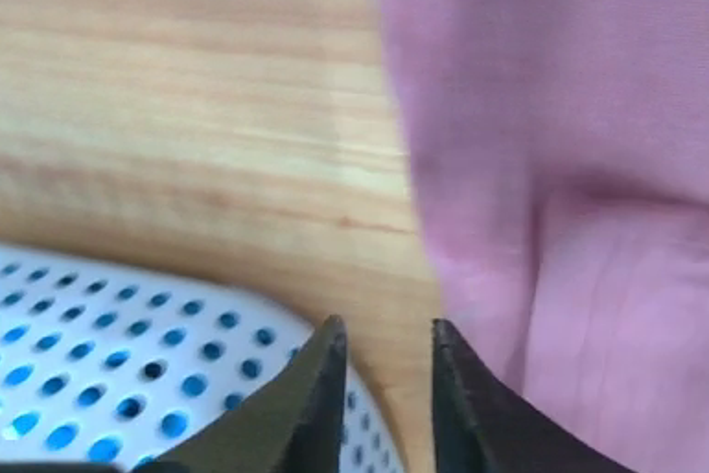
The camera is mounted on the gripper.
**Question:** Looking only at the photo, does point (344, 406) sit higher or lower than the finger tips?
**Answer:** lower

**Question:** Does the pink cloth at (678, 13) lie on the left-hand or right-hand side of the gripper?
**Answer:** right

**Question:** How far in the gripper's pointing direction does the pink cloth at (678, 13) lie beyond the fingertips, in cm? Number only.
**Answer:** 2.5

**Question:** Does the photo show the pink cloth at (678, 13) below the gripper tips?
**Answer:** no

